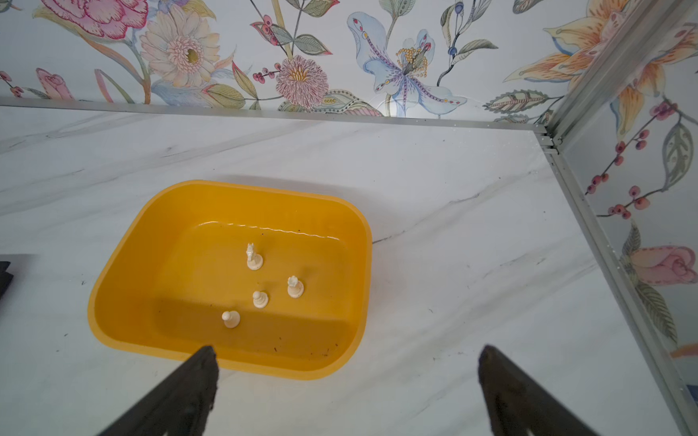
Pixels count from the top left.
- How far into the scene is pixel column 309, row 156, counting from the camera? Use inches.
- It's roughly 16.2 inches from the lens.
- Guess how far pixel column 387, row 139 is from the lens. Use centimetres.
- Roughly 43.5 centimetres.
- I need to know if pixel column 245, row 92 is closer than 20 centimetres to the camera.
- no
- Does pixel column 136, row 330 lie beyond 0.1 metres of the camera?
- yes
